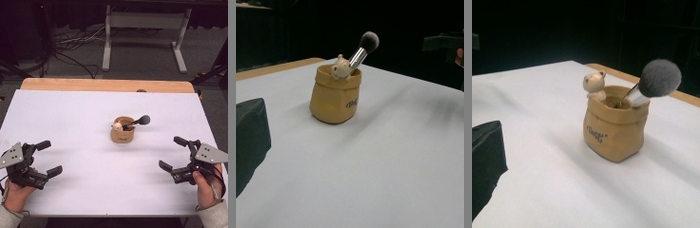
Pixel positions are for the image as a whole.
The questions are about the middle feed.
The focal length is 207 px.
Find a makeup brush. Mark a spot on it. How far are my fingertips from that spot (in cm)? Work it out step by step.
Where the fingertips would meet: at (365, 105), depth ≈ 10.8 cm
Makeup brush: at (364, 45), depth ≈ 31.3 cm
Forward = object depth - fingertip depth = 31.3 - 10.8 = 20.5 cm
Right of the fingertips ≈ 0.7 cm
Down from the fingertips ≈ -9.9 cm
Straight-line distance = √(forward² + right² + down²) = √(20.5² + 0.7² + (-9.9)²) = 22.8 cm
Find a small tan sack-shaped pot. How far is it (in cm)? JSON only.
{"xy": [336, 97], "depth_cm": 31.1}
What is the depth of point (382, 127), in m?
0.346
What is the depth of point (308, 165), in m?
0.242
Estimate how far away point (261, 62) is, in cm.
250.0
